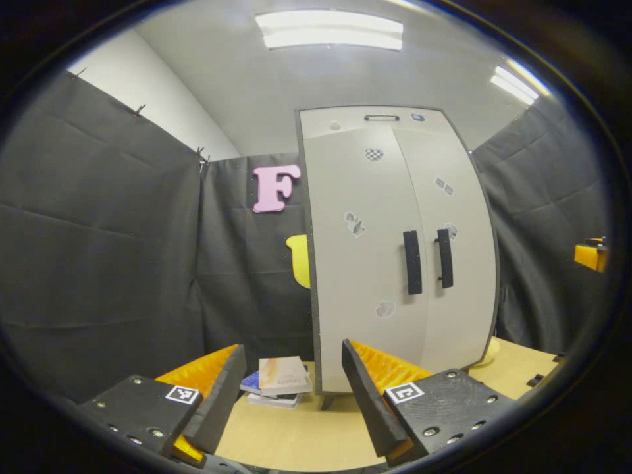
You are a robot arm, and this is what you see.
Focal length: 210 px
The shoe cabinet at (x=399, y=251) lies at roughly 42 cm from the camera.
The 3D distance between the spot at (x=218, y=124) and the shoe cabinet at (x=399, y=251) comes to 281 cm.
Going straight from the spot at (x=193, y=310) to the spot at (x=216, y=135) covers 229 cm.
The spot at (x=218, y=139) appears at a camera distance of 211 cm.
